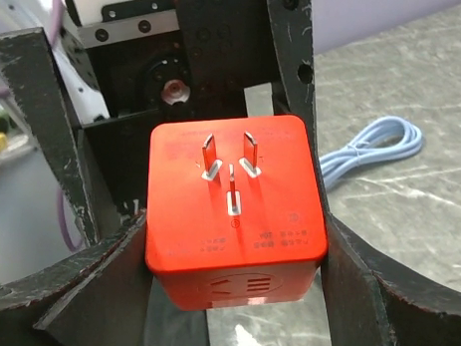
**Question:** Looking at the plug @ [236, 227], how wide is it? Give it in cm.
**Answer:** 5.9

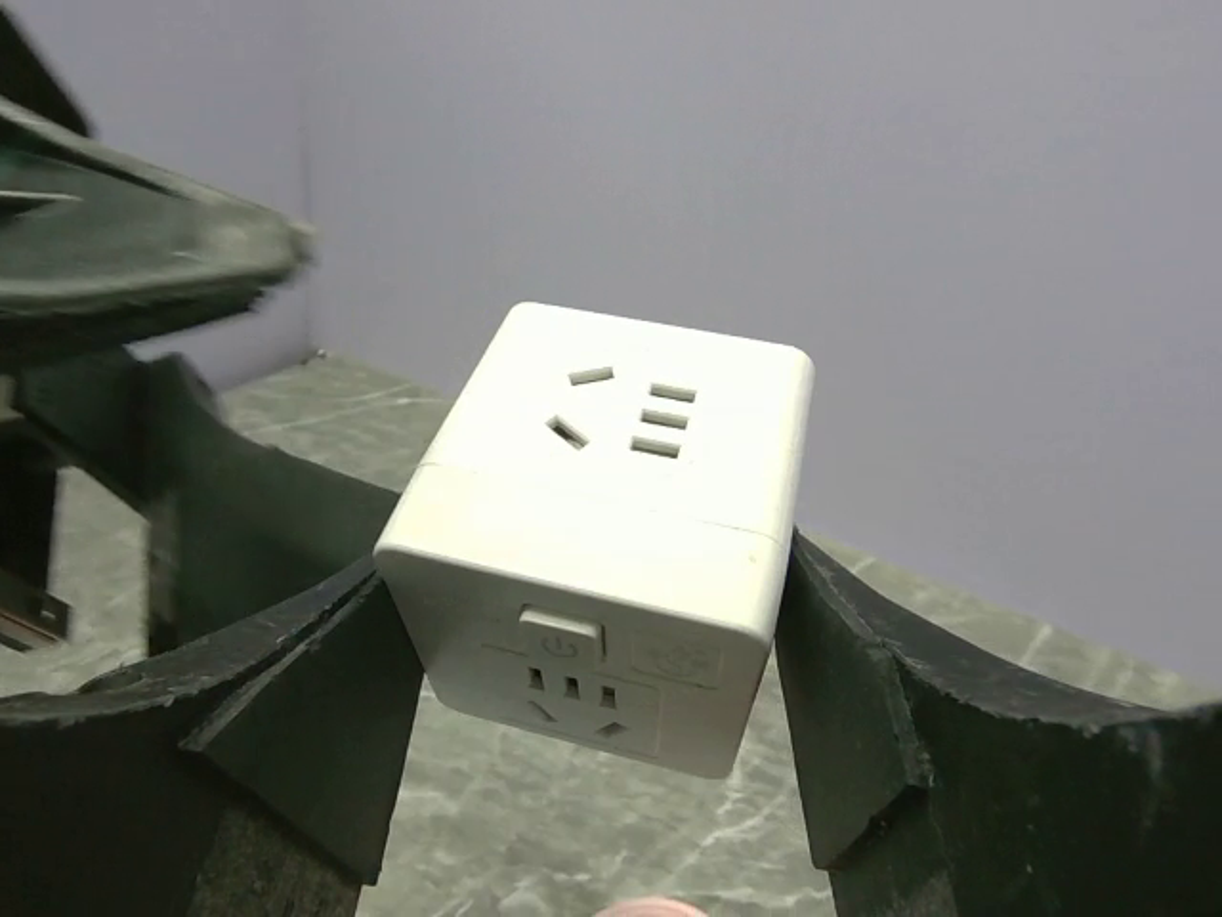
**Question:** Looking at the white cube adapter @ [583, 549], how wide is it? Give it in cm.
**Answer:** 5.7

